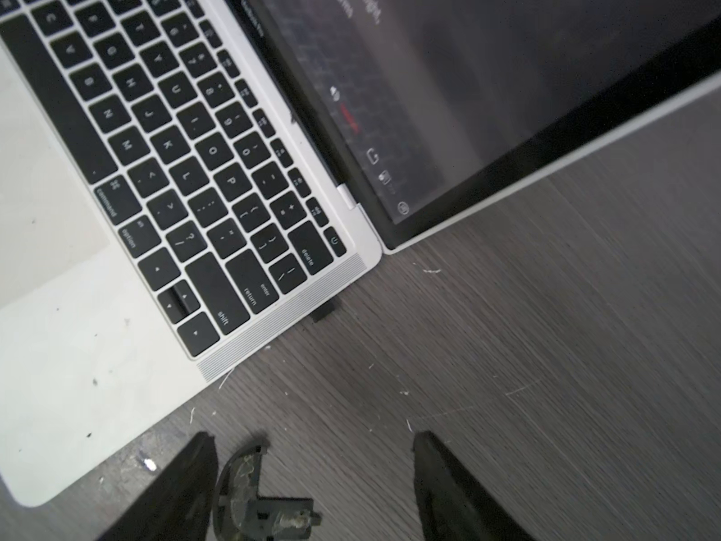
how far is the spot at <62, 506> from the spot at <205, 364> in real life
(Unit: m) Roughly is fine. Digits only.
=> 0.09
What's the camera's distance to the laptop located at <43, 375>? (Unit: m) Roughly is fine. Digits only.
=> 0.13
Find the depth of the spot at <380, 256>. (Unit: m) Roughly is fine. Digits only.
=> 0.18
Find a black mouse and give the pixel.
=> not in view
